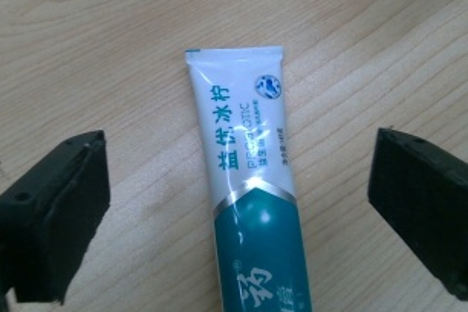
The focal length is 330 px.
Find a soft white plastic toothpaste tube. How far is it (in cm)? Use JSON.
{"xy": [234, 74], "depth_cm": 15.1}
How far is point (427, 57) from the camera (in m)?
0.161
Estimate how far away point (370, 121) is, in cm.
15.6
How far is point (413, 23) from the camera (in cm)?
16.5
